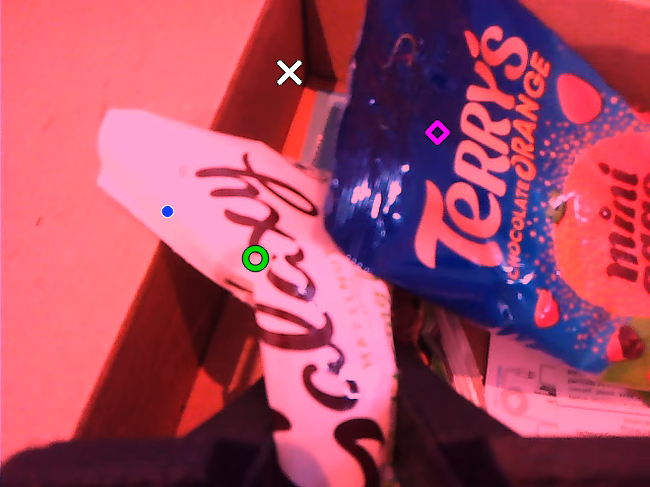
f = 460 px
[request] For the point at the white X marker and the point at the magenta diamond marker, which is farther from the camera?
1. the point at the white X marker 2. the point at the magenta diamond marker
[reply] 1.
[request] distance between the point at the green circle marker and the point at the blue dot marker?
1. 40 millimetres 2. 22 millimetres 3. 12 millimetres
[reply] 2.
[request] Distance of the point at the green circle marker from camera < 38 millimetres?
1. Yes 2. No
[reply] 2.
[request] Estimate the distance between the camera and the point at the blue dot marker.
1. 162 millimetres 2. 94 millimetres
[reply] 2.
